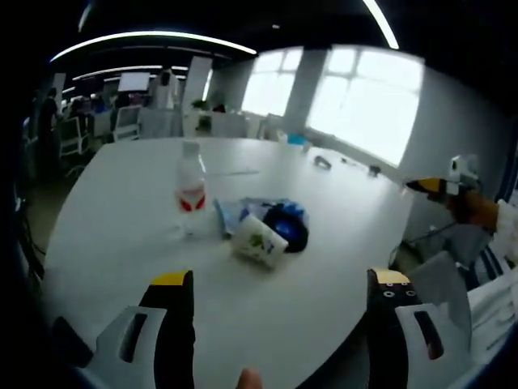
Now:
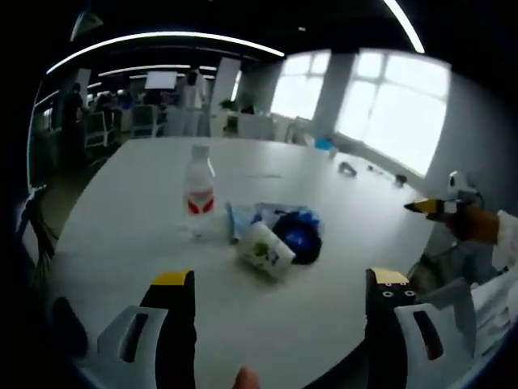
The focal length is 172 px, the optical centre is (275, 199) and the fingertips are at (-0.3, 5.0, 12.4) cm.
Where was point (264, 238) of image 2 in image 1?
[257, 229]
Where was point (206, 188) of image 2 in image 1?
[198, 185]
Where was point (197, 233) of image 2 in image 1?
[189, 232]
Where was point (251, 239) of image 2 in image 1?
[244, 232]
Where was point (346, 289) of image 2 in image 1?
[338, 275]
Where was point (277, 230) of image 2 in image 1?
[267, 222]
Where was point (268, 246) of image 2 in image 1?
[262, 237]
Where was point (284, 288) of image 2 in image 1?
[279, 277]
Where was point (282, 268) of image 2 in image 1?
[276, 257]
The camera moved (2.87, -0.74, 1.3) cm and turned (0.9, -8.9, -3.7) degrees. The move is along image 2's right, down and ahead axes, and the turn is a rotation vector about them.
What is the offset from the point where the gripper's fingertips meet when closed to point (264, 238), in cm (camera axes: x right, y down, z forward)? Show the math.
In image 1: (257, 229)
Lens distortion: small
Corrected for the turn = (257, 229) rotated by (-0.9, 8.9, 3.7) degrees = (282, 231)
Disparity in x = 282 − 264 = 18 px
Pixels from centre = 282 − 275 = 7 px
Depth = (focal length × move right − pixels from centre × move ahead) / disparity = (172 × 2.87 − 7 × 1.3) / 18 = (493.64 − 9.1) / 18 = 484.54 / 18 = 26.9 cm
Right of the camera = (x − centre x) × depth / focal length = (264 − 275) × 26.9 / 172 = -1.7 cm
Down from the camera = (y − centre y) × depth / focal length = (238 − 199) × 26.9 / 172 = 6.1 cm
Offset = (right, down, depth) − fingertips = (-1.7, 6.1, 26.9) − (-0.3, 5.0, 12.4) = (-1.4, 1.1, 14.5) cm
Between the fingers? no
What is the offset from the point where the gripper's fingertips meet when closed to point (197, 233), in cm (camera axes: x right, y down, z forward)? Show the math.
In image 1: (189, 232)
Lens distortion: too large to triangulate
Depth by eye ≈ 30.2 cm
Right of the camera ≈ -14.9 cm
Down from the camera ≈ 6.6 cm
Offset = (right, down, depth) − fingertips = (-14.9, 6.6, 30.2) − (-0.3, 5.0, 12.4) = (-14.6, 1.6, 17.8) cm
Between the fingers? no
